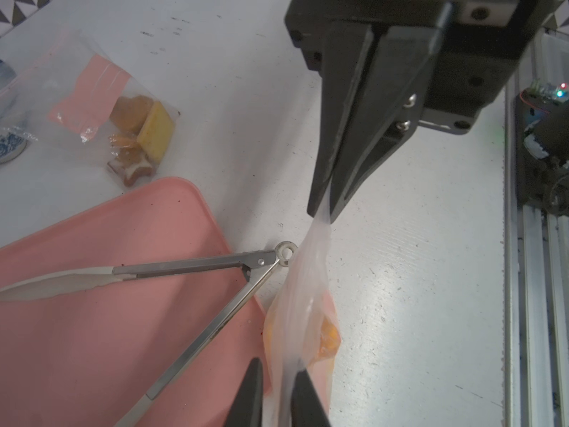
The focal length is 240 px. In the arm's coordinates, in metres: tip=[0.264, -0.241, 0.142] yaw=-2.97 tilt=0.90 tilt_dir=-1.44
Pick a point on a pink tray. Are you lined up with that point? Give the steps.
Pink tray: pixel (59, 360)
Going straight down, the gripper lands at: (254, 350)
Error right in the image ≈ -0.160 m
Error up in the image ≈ -0.007 m
Image right, in the arm's axes = (cos(yaw), sin(yaw)) = (cos(-2.97), sin(-2.97)) = (-0.985, -0.171)
Image up, in the arm's axes = (-sin(yaw), cos(yaw)) = (0.171, -0.985)
Move = error right × image right + error up × image up = -0.160 × (-0.985, -0.171) + (-0.007) × (0.171, -0.985) = (0.156, 0.034) m
Goal = tip + move = (0.264, -0.241) + (0.156, 0.034) = (0.420, -0.207) m
Distance to move = √(0.156² + 0.034²) = 0.160 m
Lined up (within 0.02 m)? 0.160 ≥ 0.02, so no
